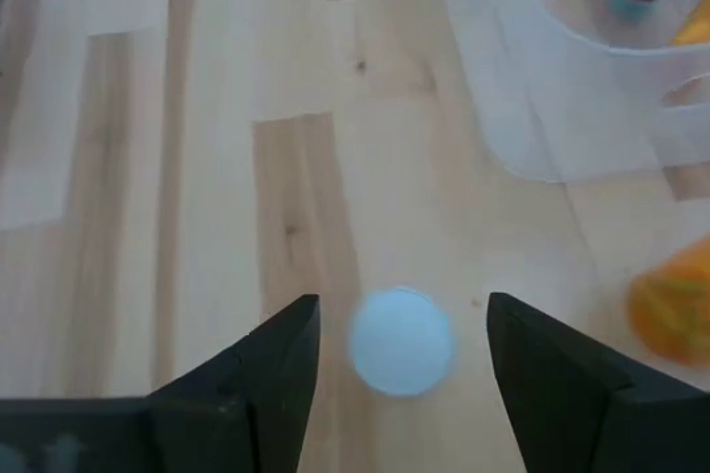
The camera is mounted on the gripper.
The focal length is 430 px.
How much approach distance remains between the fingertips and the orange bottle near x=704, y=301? 1.5 cm
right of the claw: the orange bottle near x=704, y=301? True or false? True
